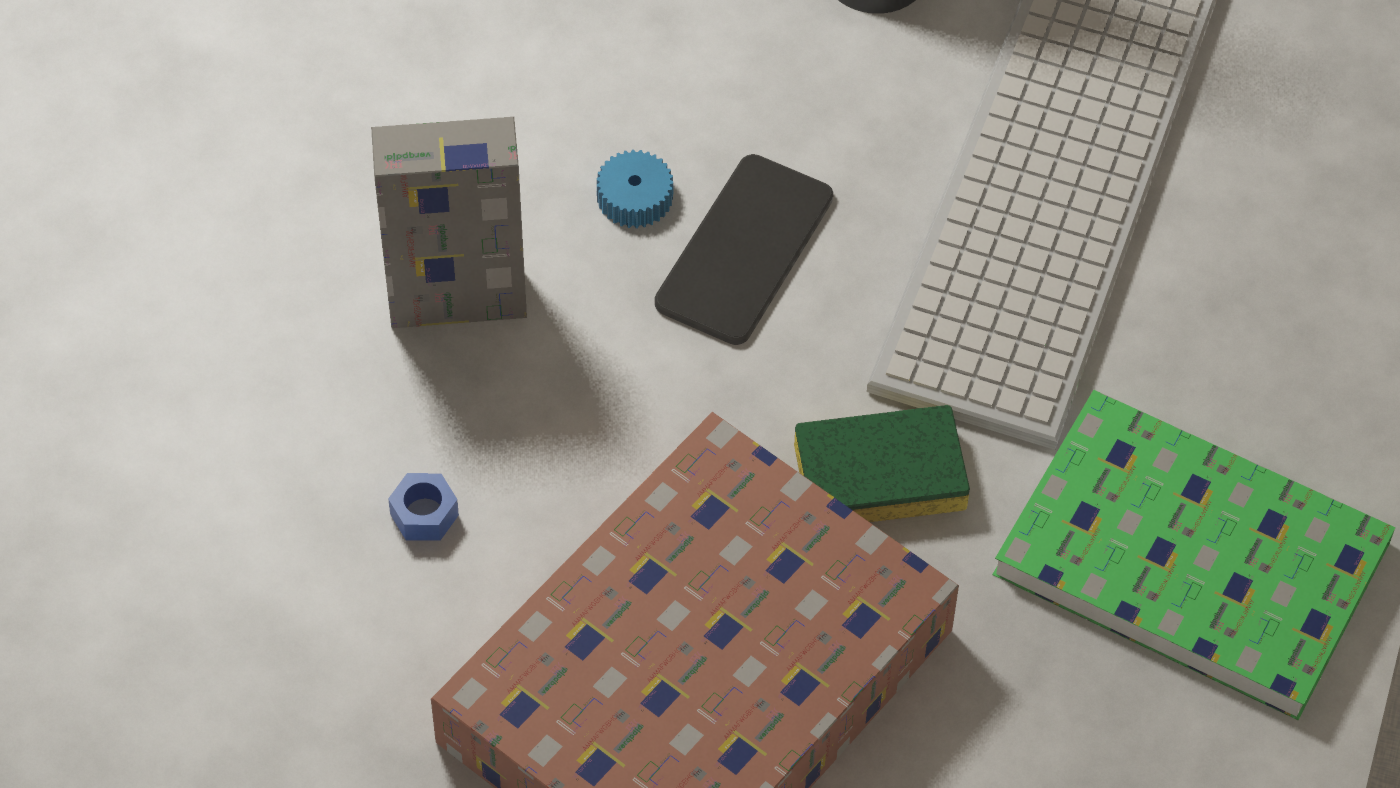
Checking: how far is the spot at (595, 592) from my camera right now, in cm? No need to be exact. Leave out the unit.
218
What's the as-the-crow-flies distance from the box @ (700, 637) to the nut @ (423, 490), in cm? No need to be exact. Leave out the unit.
23
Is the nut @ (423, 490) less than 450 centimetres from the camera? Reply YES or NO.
YES
